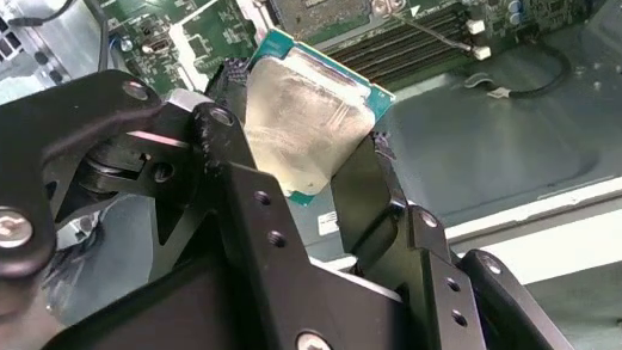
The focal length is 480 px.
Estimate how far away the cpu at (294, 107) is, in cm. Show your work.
True span ≈ 4.2 cm
Opposite edges: (249, 70), (350, 153)
Apparent span = √((350 − 249)² + (153 − 70)²) = 131 px
Depth = focal length × true span ÷ apparent span = 480 × 4.2 ÷ 131 = 15.4 cm
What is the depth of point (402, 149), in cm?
30.0
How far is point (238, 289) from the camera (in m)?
0.07
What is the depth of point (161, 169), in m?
0.11
